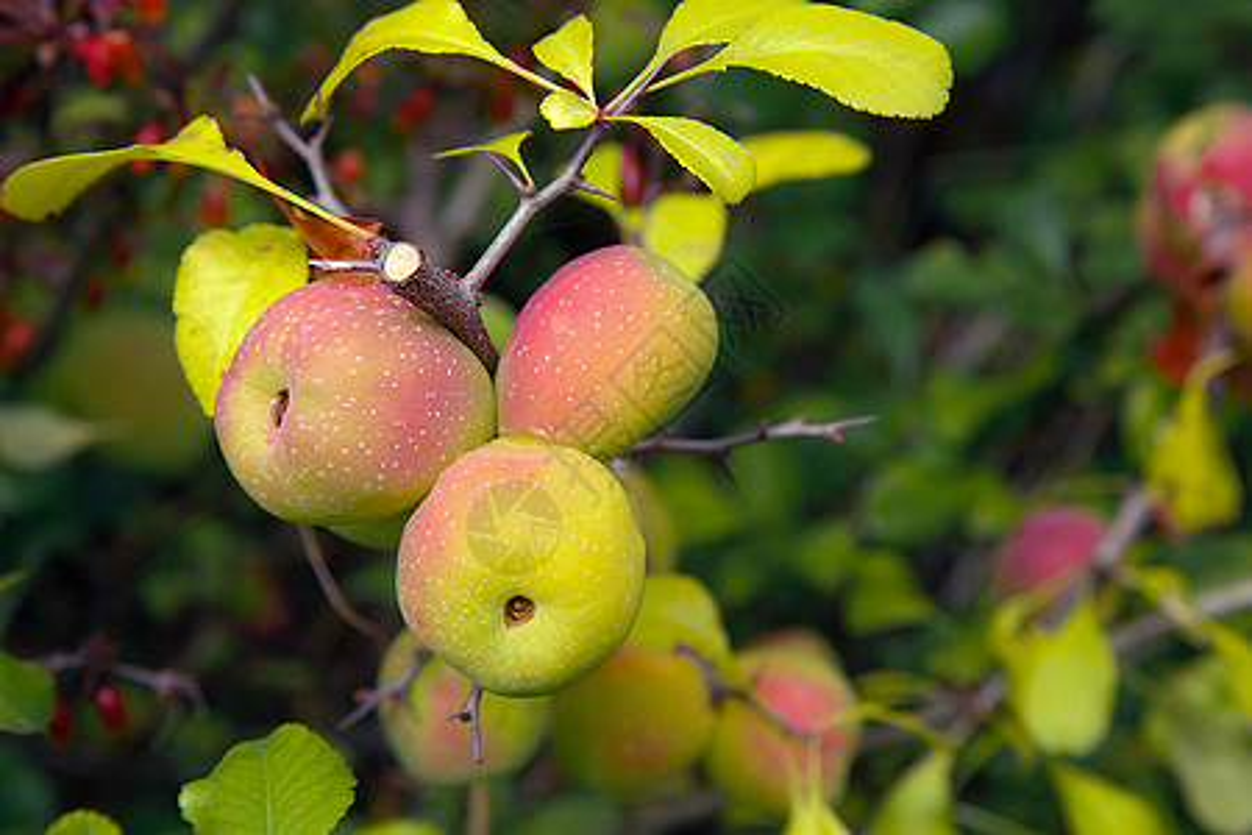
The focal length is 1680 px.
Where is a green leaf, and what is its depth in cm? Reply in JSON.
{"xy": [229, 296], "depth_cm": 29.9}
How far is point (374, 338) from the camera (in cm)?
26.8
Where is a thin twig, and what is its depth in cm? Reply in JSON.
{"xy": [747, 438], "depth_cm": 31.4}
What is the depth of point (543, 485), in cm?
26.0
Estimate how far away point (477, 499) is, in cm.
26.0
